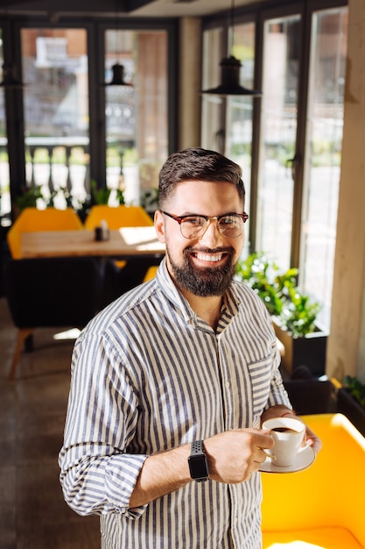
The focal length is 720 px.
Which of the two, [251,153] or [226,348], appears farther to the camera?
[251,153]

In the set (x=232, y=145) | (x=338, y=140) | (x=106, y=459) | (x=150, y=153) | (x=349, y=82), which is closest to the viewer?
(x=106, y=459)

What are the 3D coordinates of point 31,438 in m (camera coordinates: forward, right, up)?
(4.39, -0.92, -1.00)

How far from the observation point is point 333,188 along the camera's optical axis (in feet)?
16.2

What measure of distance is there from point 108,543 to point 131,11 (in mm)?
6632

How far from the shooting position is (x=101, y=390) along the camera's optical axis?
4.81 ft

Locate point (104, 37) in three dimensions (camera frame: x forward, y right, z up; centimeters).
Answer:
(800, -86, 263)

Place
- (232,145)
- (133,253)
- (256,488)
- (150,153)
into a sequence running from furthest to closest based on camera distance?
(150,153) > (232,145) > (133,253) > (256,488)

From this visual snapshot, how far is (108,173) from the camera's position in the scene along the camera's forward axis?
27.6 ft

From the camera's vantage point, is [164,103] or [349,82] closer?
[349,82]

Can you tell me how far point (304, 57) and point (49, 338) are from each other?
3.06m

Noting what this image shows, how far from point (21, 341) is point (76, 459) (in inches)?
157

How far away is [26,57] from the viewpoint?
798 cm

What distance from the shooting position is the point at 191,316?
1.59 m

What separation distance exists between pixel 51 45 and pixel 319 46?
397 cm

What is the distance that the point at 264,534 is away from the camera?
2.64 metres

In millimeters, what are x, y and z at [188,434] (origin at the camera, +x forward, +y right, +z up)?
(1541, 13, -341)

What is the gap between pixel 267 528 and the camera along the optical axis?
2654mm

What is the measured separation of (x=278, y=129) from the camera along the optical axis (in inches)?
230

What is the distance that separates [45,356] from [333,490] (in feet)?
11.3

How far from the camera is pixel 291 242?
5.62 m

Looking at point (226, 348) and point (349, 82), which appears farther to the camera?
point (349, 82)

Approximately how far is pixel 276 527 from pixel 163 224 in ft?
4.97
